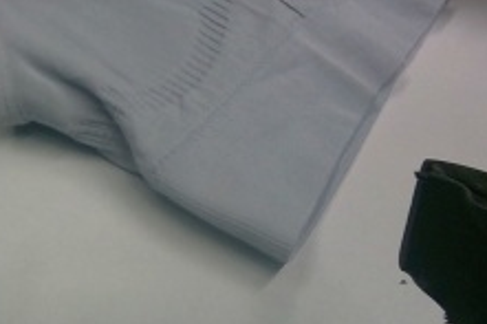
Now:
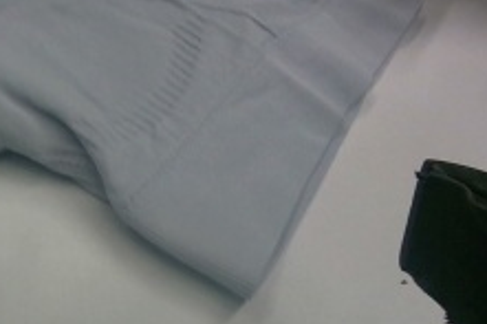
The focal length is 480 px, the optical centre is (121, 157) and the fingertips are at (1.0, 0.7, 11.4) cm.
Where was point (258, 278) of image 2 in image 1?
[295, 242]
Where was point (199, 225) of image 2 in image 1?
[231, 192]
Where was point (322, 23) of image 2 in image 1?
[349, 9]
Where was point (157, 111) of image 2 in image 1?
[184, 84]
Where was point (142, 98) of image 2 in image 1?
[168, 71]
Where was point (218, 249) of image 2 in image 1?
[251, 214]
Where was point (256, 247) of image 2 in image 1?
[291, 214]
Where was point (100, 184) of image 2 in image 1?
[127, 152]
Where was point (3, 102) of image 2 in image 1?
[29, 73]
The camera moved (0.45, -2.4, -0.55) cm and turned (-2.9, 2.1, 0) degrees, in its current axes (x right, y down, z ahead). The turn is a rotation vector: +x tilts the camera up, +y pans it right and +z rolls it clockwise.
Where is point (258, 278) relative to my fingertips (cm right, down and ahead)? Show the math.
In image 1: (295, 242)
Lens distortion: small
Corrected for the turn = (295, 242) rotated by (2.9, -2.1, 0) degrees = (274, 216)
Disparity in y = 216 - 278 = -62 px
Pixels from centre = 216 - 157 = 59 px
Depth = (focal length · move down - pixels from centre · move ahead) / disparity = (480 · (-2.4) - 59 · (-0.55)) / (-62) = (-1152 - (-32.45)) / (-62) = -1119.55 / (-62) = 18.1 cm
Right of the camera = (x - centre x) · depth / focal length = (258 - 121) · 18.1 / 480 = 5.2 cm
Down from the camera = (y - centre y) · depth / focal length = (278 - 157) · 18.1 / 480 = 4.6 cm
Offset = (right, down, depth) - fingertips = (5.2, 4.6, 18.1) - (1.0, 0.7, 11.4) = (4.2, 3.9, 6.7) cm
If I closed now, would that point be between the fingertips? no
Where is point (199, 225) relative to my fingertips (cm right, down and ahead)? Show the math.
In image 1: (231, 192)
Lens distortion: small
Corrected for the turn = (231, 192) rotated by (2.9, -2.1, 0) degrees = (212, 167)
Disparity in y = 167 - 225 = -58 px
Pixels from centre = 167 - 157 = 10 px
Depth = (focal length · move down - pixels from centre · move ahead) / disparity = (480 · (-2.4) - 10 · (-0.55)) / (-58) = (-1152 - (-5.5)) / (-58) = -1146.5 / (-58) = 19.8 cm
Right of the camera = (x - centre x) · depth / focal length = (199 - 121) · 19.8 / 480 = 3.2 cm
Down from the camera = (y - centre y) · depth / focal length = (225 - 157) · 19.8 / 480 = 2.8 cm
Offset = (right, down, depth) - fingertips = (3.2, 2.8, 19.8) - (1.0, 0.7, 11.4) = (2.2, 2.1, 8.4) cm
If I closed now, would that point be between the fingertips? no
